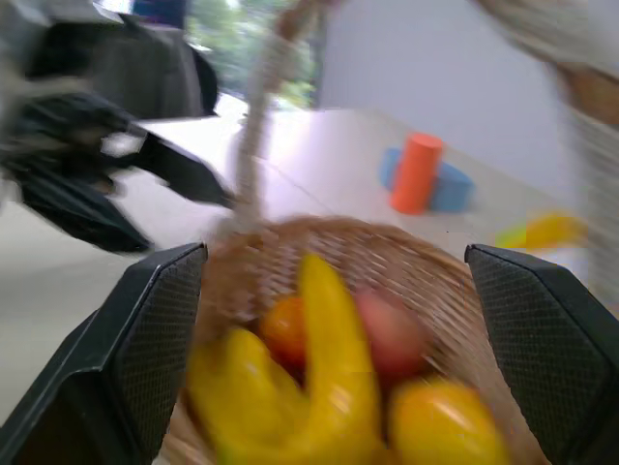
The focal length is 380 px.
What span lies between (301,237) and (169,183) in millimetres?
92

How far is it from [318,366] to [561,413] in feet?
0.499

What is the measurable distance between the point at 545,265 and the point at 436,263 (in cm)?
17.1

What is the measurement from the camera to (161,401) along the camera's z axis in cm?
7.0

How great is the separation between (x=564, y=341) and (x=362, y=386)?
145 mm

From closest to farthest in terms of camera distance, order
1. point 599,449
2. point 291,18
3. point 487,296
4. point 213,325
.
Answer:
point 599,449 < point 487,296 < point 291,18 < point 213,325

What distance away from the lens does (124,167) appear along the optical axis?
0.753ft

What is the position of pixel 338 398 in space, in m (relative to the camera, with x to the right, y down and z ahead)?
(0.017, 0.083, 0.190)

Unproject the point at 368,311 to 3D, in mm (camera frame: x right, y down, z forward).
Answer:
(41, 50, 243)

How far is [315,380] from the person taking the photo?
7.96 inches

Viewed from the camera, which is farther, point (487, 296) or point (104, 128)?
point (104, 128)

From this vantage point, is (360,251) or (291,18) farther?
(360,251)

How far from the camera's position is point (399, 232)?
0.840ft

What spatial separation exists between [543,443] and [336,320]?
15.5cm

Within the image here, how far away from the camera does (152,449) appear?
65 millimetres

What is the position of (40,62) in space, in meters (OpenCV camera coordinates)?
(-0.127, -0.081, 0.181)

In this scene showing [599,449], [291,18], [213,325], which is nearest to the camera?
[599,449]

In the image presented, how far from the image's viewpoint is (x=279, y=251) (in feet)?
0.852

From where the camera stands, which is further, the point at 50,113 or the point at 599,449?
the point at 50,113

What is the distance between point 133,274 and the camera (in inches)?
2.90

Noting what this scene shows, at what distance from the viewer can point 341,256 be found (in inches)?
10.96

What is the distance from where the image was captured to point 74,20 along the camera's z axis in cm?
17.9

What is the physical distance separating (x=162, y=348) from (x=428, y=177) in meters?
0.456
